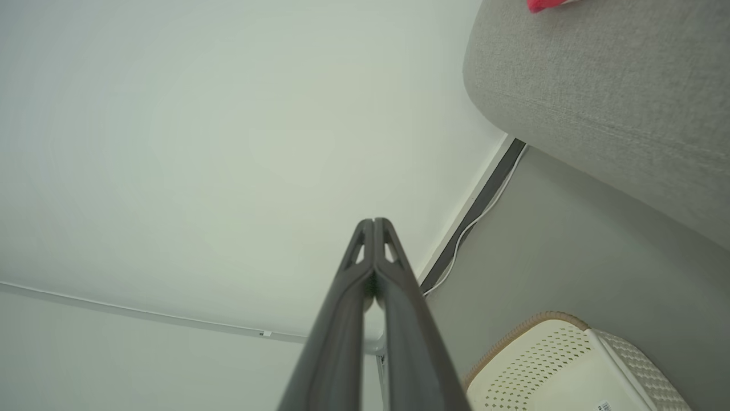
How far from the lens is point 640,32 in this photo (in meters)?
0.144

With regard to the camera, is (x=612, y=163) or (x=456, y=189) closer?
(x=612, y=163)

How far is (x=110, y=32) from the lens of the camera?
0.449 metres

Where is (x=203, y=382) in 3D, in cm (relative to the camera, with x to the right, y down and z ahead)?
(-39.5, 44.3, 67.7)

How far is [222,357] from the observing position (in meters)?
0.741

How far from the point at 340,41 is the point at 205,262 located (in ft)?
2.142

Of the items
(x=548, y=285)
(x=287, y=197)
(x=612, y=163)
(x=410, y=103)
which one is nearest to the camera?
(x=612, y=163)

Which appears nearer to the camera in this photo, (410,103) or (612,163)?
(612,163)

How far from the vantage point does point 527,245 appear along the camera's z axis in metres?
0.549

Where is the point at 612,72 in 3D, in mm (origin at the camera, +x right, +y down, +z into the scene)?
(150, -79, 164)

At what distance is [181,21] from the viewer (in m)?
0.457

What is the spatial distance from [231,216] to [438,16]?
0.618 metres

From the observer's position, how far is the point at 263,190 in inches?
26.11

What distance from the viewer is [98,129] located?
0.533 m

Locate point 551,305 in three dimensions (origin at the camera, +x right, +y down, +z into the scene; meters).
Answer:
(0.319, 0.175, 0.473)

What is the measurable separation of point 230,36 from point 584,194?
0.665 meters

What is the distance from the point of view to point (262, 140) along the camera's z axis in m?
0.595

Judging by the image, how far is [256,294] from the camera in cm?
84.9

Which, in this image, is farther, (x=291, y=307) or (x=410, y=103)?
(x=291, y=307)

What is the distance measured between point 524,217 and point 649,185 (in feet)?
1.363

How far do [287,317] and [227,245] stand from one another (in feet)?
1.071

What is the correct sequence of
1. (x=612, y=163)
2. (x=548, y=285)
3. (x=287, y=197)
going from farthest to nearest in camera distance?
(x=287, y=197) > (x=548, y=285) > (x=612, y=163)

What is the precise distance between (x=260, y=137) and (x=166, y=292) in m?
0.567
